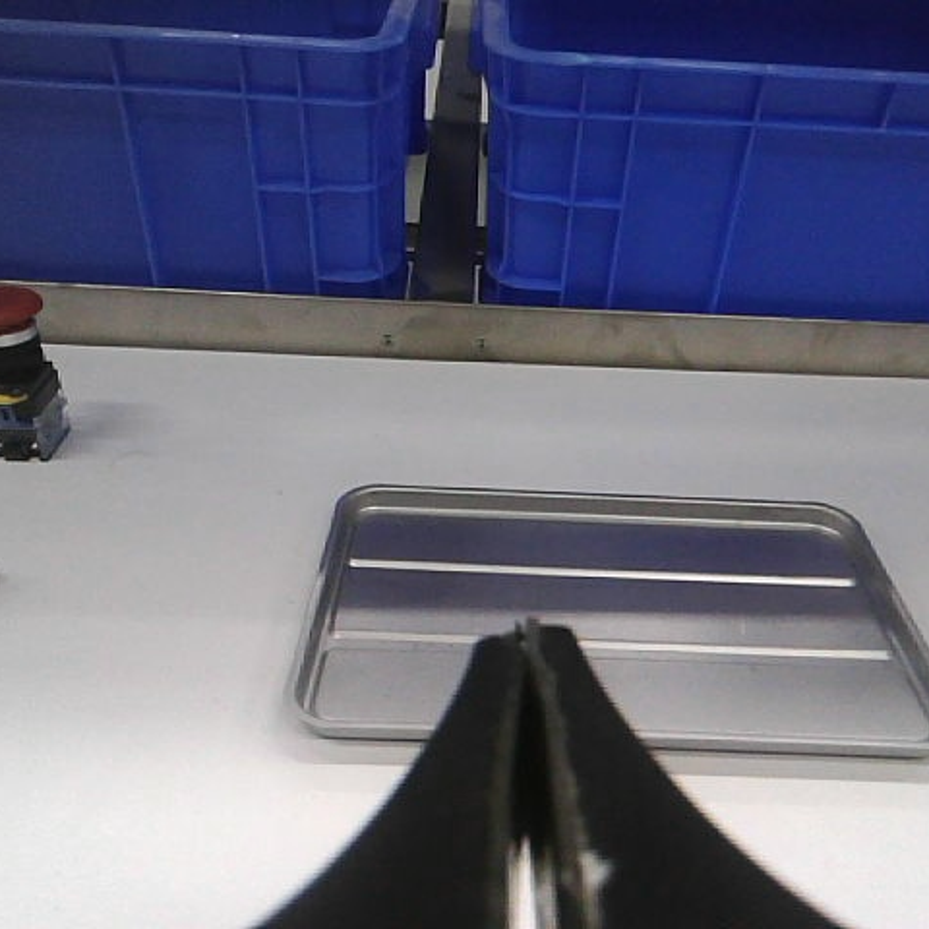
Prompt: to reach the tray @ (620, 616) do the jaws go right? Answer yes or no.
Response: Yes

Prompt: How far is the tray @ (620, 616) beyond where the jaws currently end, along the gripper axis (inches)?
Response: 9.2 inches

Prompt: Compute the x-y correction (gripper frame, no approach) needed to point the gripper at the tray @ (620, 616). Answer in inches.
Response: Right by 1.6 inches, down by 5.0 inches

